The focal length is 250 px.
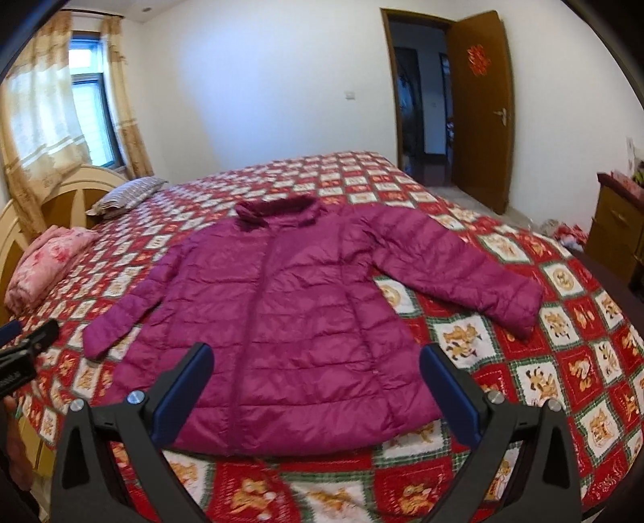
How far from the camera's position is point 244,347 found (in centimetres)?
30.1

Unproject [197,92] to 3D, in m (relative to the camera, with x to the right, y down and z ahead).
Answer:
(-1.156, -1.801, 1.741)

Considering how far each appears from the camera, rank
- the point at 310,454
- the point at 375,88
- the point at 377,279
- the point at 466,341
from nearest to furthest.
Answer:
the point at 310,454, the point at 466,341, the point at 377,279, the point at 375,88

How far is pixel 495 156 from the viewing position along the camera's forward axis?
163.5 centimetres

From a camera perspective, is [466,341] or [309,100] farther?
[309,100]

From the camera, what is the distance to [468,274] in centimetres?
33.6

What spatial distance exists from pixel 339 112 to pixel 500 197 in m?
1.74

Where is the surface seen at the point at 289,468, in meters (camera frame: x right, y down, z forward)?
(-0.025, 0.197, 0.193)

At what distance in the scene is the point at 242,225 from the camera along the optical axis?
0.60 meters

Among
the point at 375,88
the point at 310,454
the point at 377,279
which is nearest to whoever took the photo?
the point at 310,454

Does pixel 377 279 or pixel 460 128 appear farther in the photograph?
pixel 460 128

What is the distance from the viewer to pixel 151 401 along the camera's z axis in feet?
0.21

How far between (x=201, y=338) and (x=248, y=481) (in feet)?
0.69

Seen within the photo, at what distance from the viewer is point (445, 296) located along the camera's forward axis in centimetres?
32.4

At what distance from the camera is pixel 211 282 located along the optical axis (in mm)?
429

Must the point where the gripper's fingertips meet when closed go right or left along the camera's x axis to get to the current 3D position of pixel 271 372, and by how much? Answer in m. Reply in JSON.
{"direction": "left", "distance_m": 0.050}

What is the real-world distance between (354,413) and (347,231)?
0.33 metres

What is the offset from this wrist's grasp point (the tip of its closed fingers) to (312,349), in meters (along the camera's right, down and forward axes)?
(-0.004, 0.054, 0.158)

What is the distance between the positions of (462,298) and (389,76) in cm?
252.6

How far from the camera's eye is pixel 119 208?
1.19 meters

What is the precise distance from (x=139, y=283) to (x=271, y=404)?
1.498 feet

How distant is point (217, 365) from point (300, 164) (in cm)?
124.6

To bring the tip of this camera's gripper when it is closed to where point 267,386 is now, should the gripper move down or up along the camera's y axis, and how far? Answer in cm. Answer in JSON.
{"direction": "down", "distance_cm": 8.5}

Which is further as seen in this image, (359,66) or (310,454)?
(359,66)

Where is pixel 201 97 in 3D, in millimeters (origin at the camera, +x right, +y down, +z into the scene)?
(-1118, -1754, 1778)

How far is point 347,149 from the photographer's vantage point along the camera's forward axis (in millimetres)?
2244

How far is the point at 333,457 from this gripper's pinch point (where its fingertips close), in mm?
166
